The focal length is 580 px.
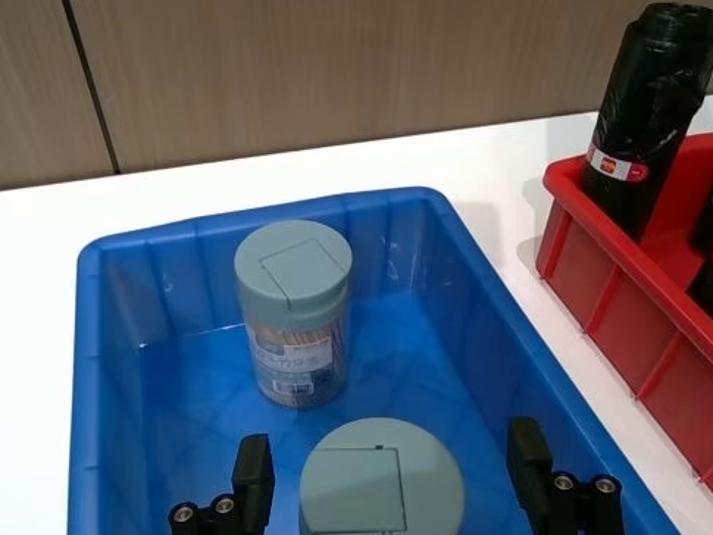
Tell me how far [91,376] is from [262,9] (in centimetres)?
27.5

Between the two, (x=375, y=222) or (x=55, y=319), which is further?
(x=55, y=319)

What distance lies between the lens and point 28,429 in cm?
27.5

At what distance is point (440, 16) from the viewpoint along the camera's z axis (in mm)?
423

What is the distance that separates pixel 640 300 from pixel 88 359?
246mm

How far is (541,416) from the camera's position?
0.22 m

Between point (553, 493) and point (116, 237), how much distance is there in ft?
0.68

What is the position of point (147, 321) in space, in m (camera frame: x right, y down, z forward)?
(-0.104, 0.027, 0.291)

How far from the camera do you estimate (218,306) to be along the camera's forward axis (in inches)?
11.89

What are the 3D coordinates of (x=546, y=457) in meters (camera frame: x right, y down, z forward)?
(0.053, 0.053, 0.161)

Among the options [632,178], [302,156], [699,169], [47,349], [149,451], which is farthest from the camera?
[302,156]

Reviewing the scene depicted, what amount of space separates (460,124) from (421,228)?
0.724 ft

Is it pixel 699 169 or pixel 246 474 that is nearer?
pixel 246 474

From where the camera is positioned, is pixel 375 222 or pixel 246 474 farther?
pixel 375 222

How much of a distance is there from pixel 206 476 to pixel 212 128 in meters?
0.26

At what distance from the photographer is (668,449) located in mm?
277

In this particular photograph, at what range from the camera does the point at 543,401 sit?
0.725ft

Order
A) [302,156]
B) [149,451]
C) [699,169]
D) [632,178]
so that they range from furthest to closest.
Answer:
[302,156] → [699,169] → [632,178] → [149,451]

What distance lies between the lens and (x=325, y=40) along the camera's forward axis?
0.41m

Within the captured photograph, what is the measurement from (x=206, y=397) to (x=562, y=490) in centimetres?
18.0

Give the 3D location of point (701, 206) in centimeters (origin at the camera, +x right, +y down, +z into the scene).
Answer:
(22.9, -4.0, 37.6)

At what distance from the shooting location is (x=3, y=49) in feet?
1.15

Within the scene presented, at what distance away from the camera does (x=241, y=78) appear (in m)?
0.41
